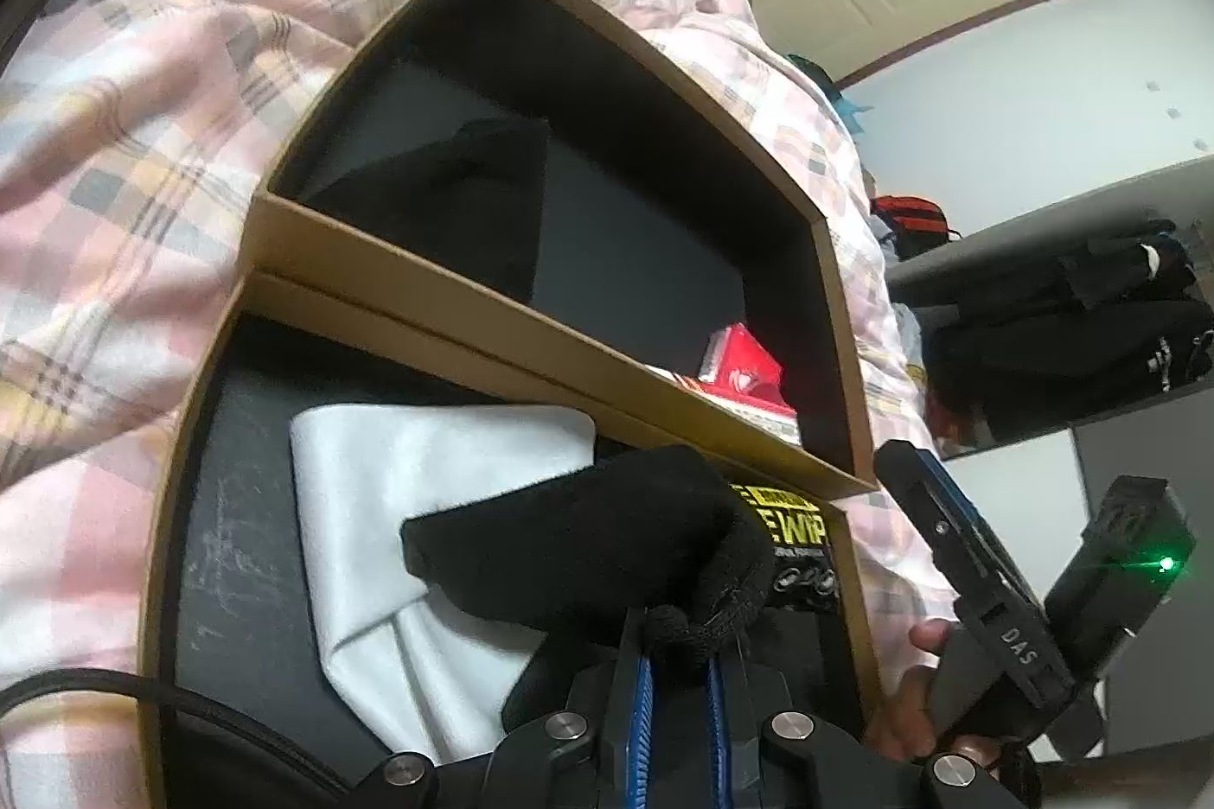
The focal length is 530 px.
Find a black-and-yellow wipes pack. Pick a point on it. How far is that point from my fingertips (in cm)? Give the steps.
Where the fingertips would meet: at (675, 619), depth ≈ 13.1 cm
Black-and-yellow wipes pack: at (804, 570), depth ≈ 22.1 cm
Forward = object depth − fingertip depth = 22.1 − 13.1 = 9.0 cm
Right of the fingertips ≈ 5.5 cm
Down from the fingertips ≈ 0.4 cm
Distance = √(forward² + right² + down²) = √(9.0² + 5.5² + 0.4²) = 10.6 cm
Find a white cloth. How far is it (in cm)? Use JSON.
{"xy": [424, 672], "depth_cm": 12.5}
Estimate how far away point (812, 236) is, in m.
0.359
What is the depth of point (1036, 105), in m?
1.275
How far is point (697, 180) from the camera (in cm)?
32.3
